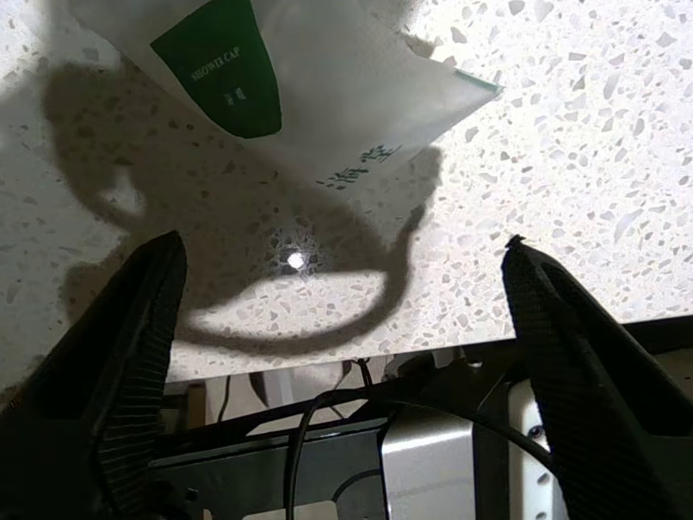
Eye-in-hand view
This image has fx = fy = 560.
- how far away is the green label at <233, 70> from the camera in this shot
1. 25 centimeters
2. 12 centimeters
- 2
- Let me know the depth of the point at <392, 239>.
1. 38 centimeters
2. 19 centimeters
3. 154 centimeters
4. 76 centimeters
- 2
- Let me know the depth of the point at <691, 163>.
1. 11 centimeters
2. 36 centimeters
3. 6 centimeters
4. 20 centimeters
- 4
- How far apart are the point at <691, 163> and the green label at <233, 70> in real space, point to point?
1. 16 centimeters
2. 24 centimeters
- 1
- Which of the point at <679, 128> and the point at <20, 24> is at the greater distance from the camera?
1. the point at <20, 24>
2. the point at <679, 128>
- 2
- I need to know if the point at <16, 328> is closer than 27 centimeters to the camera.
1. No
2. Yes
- 2
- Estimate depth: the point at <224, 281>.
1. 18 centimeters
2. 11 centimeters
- 1
